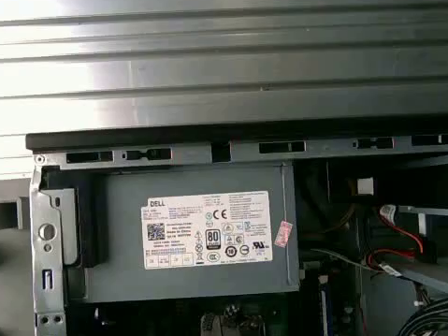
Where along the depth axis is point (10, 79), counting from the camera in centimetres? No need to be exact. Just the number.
37
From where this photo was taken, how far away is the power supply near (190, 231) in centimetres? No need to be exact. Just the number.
22
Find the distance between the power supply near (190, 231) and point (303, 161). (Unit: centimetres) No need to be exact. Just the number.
8
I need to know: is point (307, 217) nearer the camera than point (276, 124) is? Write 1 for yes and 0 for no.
0
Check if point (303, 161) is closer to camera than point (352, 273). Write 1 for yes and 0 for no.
1
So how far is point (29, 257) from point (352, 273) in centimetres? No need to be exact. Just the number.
33
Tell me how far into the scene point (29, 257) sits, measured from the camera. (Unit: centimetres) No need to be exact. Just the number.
35
